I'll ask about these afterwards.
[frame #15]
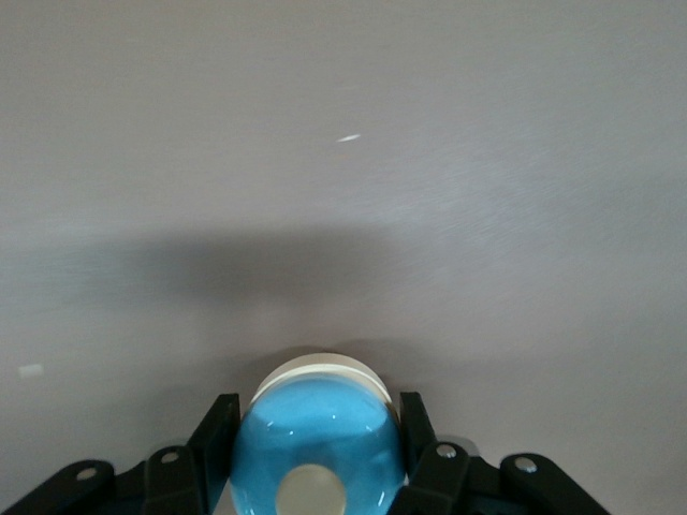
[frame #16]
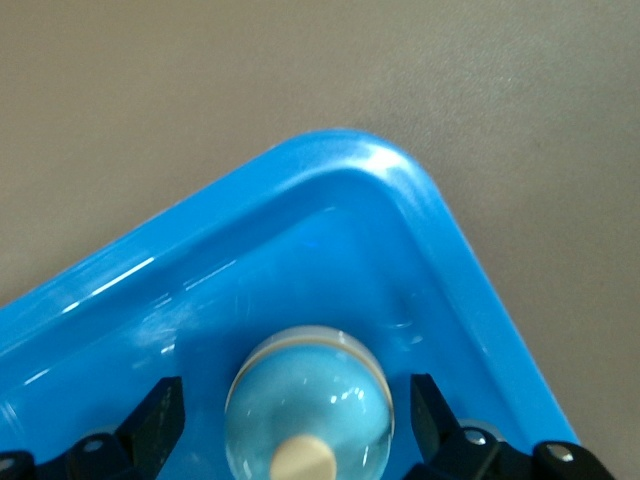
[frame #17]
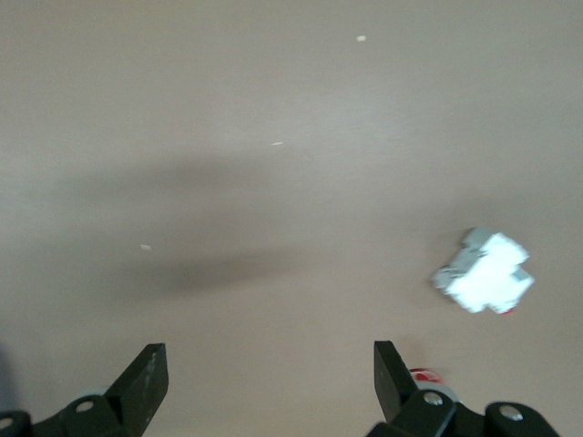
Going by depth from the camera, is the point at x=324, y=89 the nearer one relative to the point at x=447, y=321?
yes
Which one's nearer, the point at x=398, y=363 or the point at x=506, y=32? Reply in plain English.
The point at x=398, y=363, I think.
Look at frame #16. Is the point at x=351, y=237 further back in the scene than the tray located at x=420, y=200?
yes
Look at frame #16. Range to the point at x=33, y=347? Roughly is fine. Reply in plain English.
Estimated at 130mm.
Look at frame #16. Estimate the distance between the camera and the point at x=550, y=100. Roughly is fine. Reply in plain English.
About 153mm.
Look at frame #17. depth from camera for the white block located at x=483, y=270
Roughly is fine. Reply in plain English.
Somewhere near 347mm.
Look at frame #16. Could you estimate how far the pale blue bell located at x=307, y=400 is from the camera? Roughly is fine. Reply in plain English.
121mm, roughly.
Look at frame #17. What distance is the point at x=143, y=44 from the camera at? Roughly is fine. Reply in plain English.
Roughly 321mm.
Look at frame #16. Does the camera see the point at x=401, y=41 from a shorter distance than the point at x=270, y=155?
no
